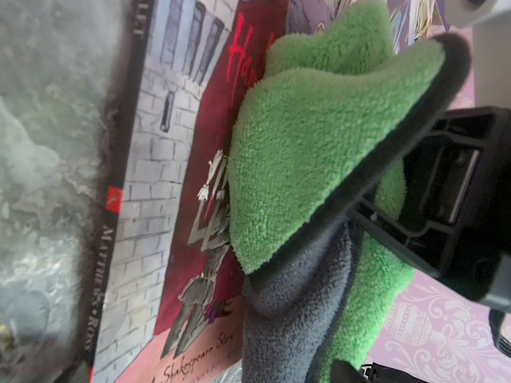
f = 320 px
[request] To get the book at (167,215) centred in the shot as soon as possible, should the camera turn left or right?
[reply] Left
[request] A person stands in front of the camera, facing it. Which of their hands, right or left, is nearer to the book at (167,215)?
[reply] Right
